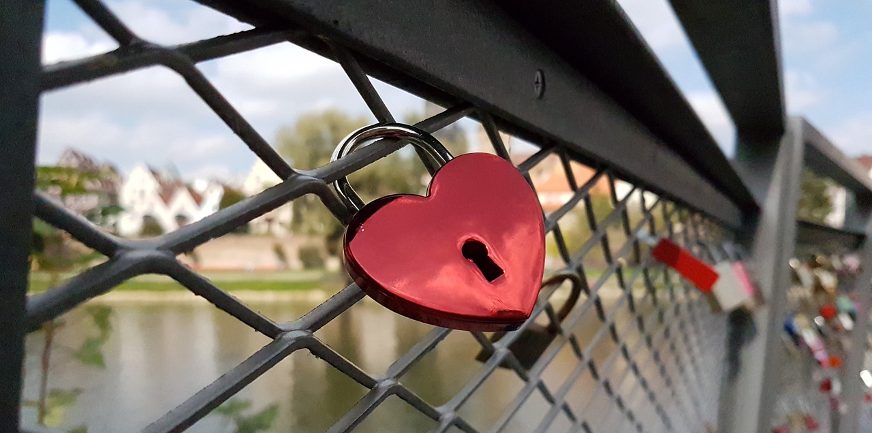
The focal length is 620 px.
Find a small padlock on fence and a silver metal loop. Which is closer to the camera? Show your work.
Small padlock on fence: pixel (447, 239), depth ≈ 14.3 cm
Silver metal loop: pixel (379, 134), depth ≈ 17.3 cm
Comparison: 14.3 < 17.3
Closer to the camera: small padlock on fence
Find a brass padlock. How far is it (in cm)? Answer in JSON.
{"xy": [535, 330], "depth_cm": 31.2}
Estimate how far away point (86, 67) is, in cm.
11.6
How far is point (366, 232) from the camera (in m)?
0.14
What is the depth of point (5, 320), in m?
0.10
